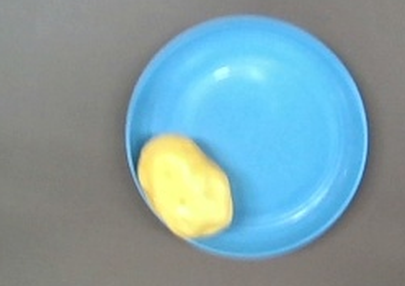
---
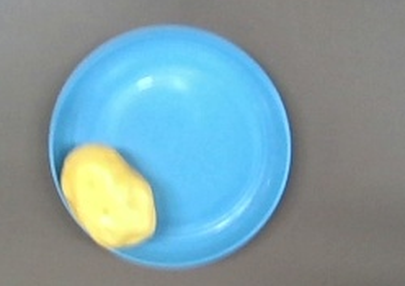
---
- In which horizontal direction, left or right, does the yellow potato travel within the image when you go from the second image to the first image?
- Right.
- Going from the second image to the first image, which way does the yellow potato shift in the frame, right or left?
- Right.
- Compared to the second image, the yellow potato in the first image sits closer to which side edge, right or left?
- Right.
